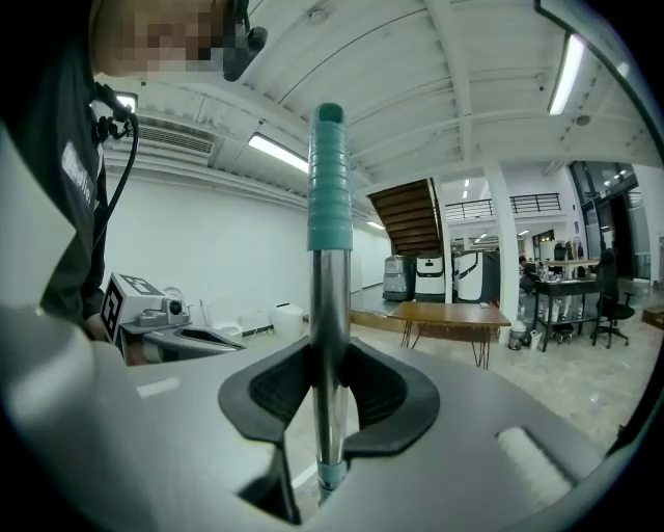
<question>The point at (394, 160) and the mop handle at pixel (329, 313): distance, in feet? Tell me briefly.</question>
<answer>Best guess: 9.1 ft.</answer>
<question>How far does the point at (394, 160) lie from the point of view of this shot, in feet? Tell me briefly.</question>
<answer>Looks like 7.1 ft.</answer>
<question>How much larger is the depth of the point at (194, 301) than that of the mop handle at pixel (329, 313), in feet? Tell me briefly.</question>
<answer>5.5 ft farther.</answer>
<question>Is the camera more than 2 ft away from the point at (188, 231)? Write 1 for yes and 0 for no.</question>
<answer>1</answer>
